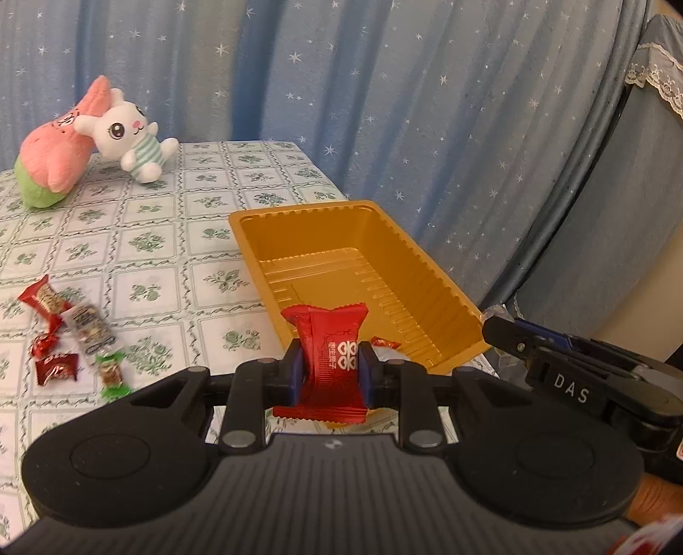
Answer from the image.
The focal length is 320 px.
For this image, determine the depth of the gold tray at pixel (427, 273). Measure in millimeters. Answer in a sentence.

The gold tray at pixel (427, 273) lies at roughly 369 millimeters from the camera.

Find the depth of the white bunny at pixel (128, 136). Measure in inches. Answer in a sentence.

The white bunny at pixel (128, 136) has a depth from the camera of 15.9 inches.

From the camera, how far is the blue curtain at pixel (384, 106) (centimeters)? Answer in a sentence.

From where the picture was taken, the blue curtain at pixel (384, 106) is about 75.3 centimeters away.

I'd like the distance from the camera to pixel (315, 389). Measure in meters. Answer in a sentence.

Pixel (315, 389) is at a depth of 0.130 meters.

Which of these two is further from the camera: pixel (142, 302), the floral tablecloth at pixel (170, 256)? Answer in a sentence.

Of pixel (142, 302) and the floral tablecloth at pixel (170, 256), the one sitting further away is the floral tablecloth at pixel (170, 256).

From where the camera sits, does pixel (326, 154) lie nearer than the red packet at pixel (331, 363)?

No.

